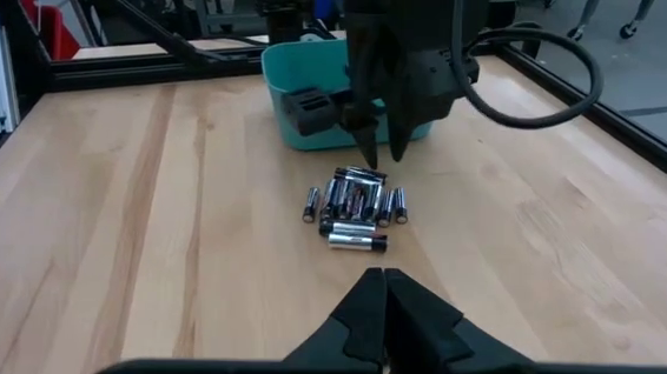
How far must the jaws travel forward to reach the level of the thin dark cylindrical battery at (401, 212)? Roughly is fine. 232 millimeters
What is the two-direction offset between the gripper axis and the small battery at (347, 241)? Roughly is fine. left: 12 millimeters; down: 79 millimeters
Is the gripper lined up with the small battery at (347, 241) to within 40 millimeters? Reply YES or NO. NO
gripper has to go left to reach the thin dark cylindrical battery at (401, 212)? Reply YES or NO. NO
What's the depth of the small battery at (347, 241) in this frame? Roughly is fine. 322 millimeters
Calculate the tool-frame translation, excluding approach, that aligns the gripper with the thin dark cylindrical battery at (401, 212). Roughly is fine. right: 37 millimeters; down: 65 millimeters
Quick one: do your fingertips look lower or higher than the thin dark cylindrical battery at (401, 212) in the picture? lower
